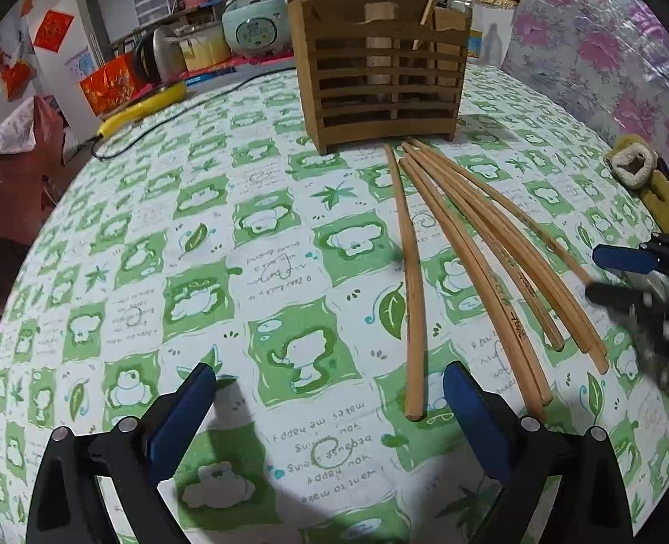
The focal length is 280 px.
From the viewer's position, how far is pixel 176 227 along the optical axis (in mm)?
177

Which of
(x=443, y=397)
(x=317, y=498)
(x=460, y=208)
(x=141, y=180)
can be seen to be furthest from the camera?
(x=141, y=180)

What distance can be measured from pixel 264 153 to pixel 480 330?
0.217 meters

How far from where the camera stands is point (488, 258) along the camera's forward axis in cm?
15.0

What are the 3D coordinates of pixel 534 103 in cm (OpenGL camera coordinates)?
(39.2, 33.6, -37.1)

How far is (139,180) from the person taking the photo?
234 millimetres

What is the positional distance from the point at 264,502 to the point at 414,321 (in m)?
0.103

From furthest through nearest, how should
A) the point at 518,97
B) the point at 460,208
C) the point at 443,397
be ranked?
the point at 518,97
the point at 460,208
the point at 443,397

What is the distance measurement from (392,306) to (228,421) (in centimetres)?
9.2

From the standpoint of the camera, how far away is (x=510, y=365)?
111 mm

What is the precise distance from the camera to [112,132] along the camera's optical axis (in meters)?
0.346

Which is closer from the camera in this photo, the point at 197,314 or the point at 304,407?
the point at 304,407

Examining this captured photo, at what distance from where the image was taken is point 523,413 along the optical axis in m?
0.095

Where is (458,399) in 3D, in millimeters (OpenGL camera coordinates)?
(47, -48, -91)

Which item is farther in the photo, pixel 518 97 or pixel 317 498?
pixel 518 97

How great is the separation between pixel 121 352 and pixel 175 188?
150mm

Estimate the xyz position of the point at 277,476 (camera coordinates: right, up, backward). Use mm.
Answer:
(-22, -79, -86)

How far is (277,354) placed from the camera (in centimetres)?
12.0

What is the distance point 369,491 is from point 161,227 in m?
0.208

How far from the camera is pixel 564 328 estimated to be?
4.68 inches

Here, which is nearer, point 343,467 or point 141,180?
point 343,467

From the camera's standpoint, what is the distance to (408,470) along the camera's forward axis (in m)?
0.086

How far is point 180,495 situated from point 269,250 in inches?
5.35
